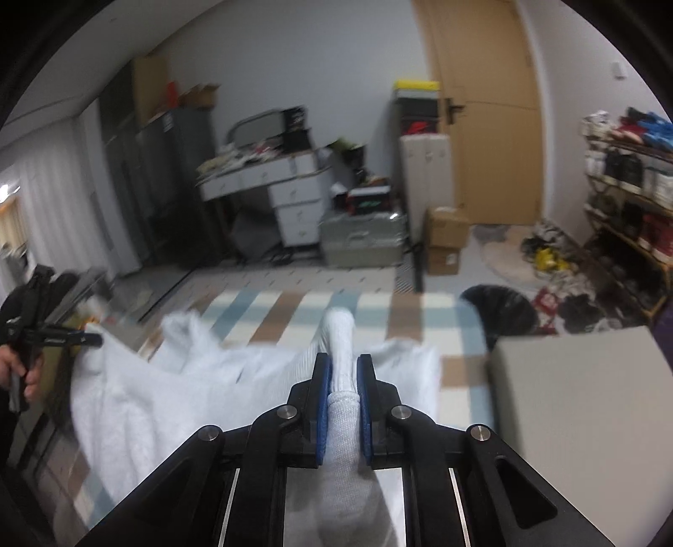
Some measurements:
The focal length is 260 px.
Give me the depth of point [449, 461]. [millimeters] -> 61
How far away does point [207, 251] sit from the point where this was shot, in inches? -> 77.4
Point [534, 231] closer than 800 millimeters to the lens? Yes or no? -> No.
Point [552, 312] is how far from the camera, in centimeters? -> 81.9
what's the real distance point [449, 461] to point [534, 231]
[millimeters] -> 1980
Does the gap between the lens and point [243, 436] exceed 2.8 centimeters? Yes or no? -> Yes.
